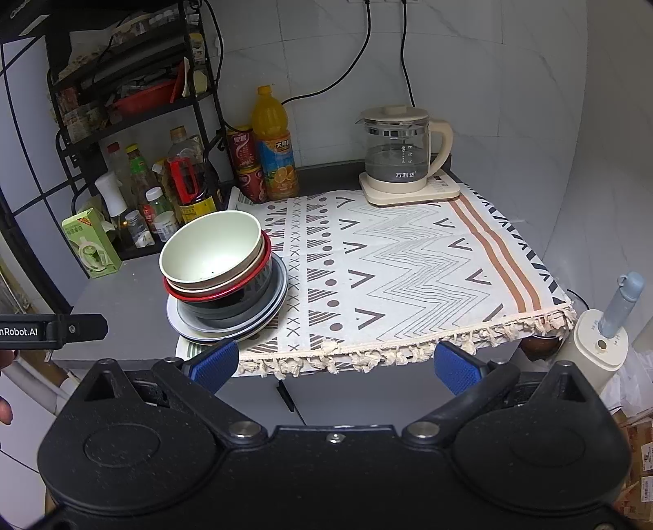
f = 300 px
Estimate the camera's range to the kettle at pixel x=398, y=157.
About 587 mm.
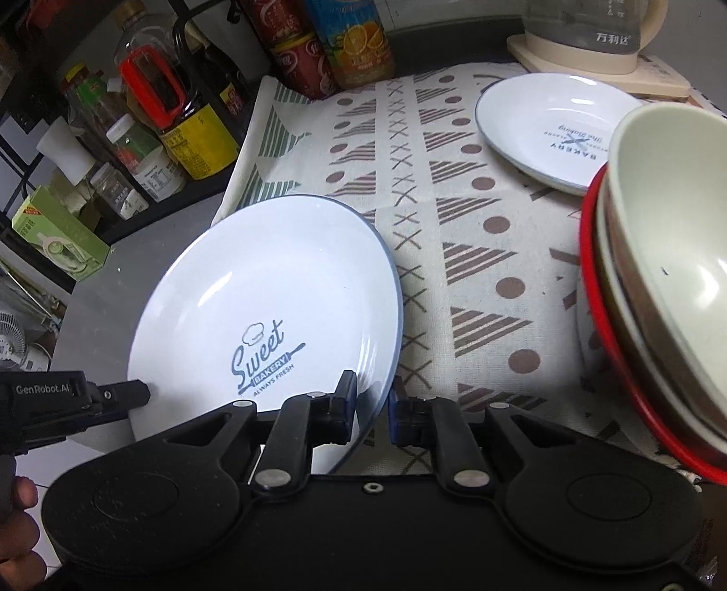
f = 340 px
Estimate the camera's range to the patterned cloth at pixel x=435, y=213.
About 231 mm.
